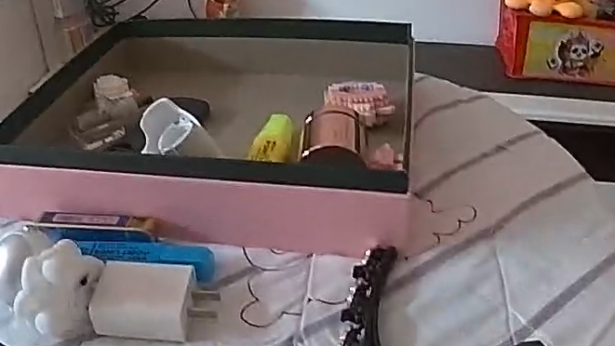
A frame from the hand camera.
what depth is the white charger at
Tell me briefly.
Roughly 28.3 cm.
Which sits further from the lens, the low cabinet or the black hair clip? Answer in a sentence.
The farther one is the low cabinet.
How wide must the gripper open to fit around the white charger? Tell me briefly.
About 5.5 cm across.
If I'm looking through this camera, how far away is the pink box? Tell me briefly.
Looks like 33.4 cm.
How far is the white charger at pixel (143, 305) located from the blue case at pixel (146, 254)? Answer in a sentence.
That's roughly 4.8 cm.
